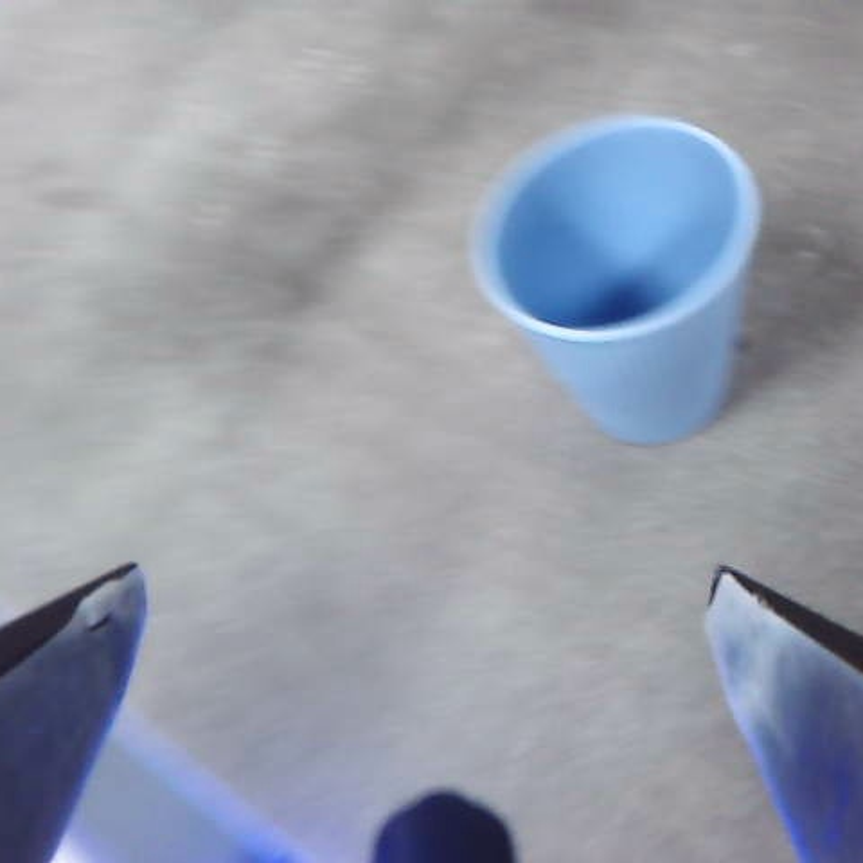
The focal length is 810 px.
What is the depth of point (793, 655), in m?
0.107
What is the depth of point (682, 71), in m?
0.405
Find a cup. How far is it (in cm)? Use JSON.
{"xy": [615, 238], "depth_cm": 30.5}
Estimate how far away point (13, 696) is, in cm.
9.3
